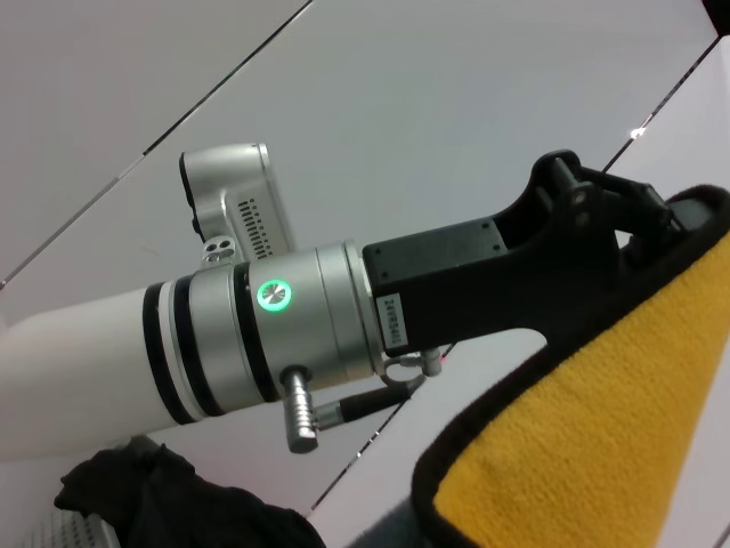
what is distance of the point at <108, 514> to the camera
In inches, please. Just the number.

18.6

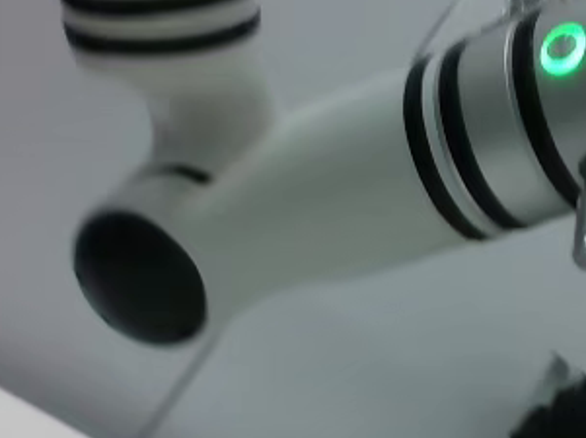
what is distance of the point at <224, 207> to the camera
In inches, please. Just the number.

15.5

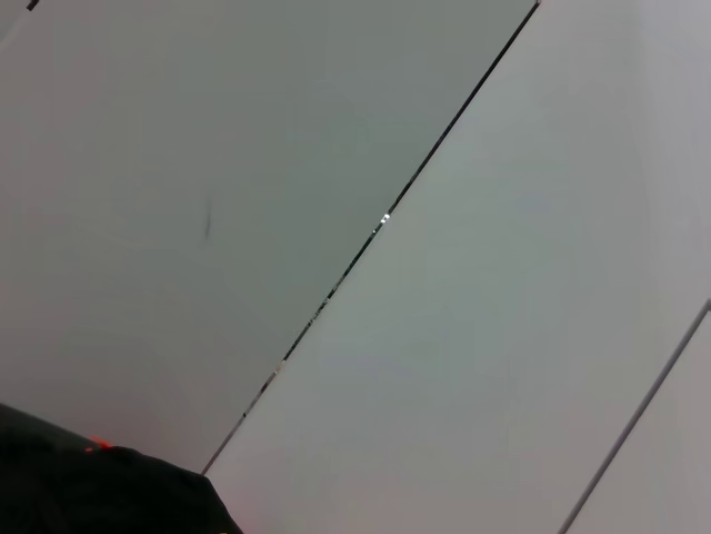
what is distance of the point at <406, 190> to the camera
In inches, please. Just the number.

29.9

